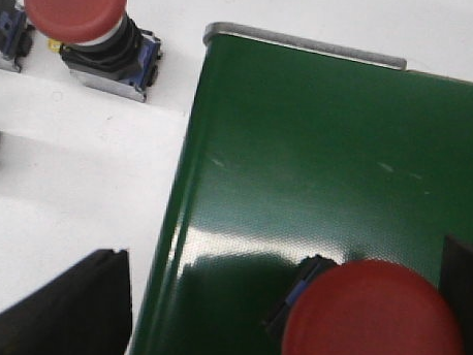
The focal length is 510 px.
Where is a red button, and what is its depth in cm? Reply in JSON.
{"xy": [372, 346], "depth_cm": 10.3}
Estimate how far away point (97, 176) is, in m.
0.255
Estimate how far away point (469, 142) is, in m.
0.195
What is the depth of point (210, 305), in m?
0.177
